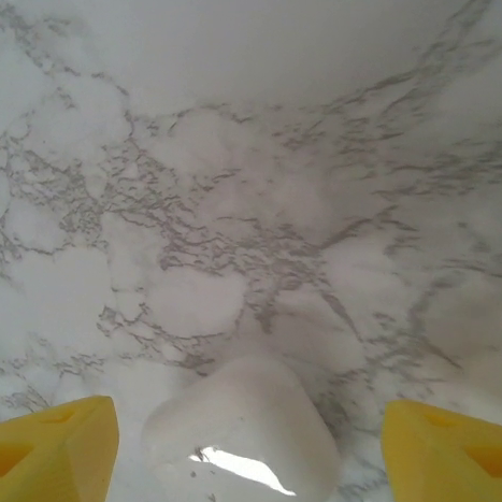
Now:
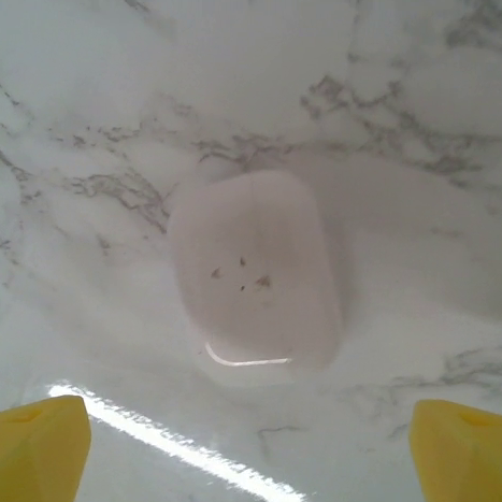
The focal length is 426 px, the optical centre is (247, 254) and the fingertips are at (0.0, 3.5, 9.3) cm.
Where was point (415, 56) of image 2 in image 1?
[147, 282]
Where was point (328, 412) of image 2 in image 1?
out of view
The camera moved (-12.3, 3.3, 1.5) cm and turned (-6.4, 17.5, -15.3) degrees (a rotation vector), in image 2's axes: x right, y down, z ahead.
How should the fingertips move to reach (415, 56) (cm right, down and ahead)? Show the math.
In image 1: (147, 282)
Lens distortion: small
With the camera's turn undone = (147, 282) rotated by (6.4, -17.5, 15.3) degrees = (-3, 185)
Shift in x = -3 - 415 = -418 px
Pixels from centre = -3 - 247 = -250 px
Depth = (focal length * move right - pixels from centre * move ahead) / shift = (426 * (-12.3) - (-250) * 1.5) / (-418) = (-5239.8 - (-375)) / (-418) = -4864.8 / (-418) = 11.6 cm
Right of the camera = (x - centre x) * depth / focal length = (415 - 247) * 11.6 / 426 = 4.6 cm
Down from the camera = (y - centre y) * depth / focal length = (56 - 254) * 11.6 / 426 = -5.4 cm
Offset = (right, down, depth) - fingertips = (4.6, -5.4, 11.6) - (0.0, 3.5, 9.3) = (4.6, -8.9, 2.3) cm
Between the fingers? no
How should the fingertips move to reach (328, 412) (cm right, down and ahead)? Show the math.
In image 1: out of view, so can't triangulate
Depth by eye ≈ 13.3 cm
Right of the camera = (x - centre x) * depth / focal length = (328 - 247) * 13.3 / 426 = 2.5 cm
Down from the camera = (y - centre y) * depth / focal length = (412 - 254) * 13.3 / 426 = 4.9 cm
Offset = (right, down, depth) - fingertips = (2.5, 4.9, 13.3) - (0.0, 3.5, 9.3) = (2.5, 1.4, 4.0) cm
Between the fingers? no
